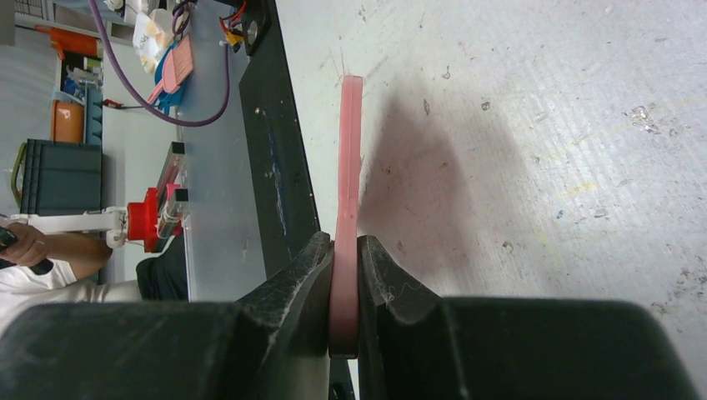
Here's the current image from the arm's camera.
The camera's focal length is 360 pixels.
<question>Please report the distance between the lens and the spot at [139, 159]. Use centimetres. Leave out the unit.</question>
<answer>247.1</answer>
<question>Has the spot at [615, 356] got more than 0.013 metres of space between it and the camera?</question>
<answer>Yes.</answer>
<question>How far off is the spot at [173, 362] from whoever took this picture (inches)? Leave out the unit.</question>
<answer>1.1</answer>
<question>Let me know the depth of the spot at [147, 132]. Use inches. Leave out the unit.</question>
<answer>101.4</answer>
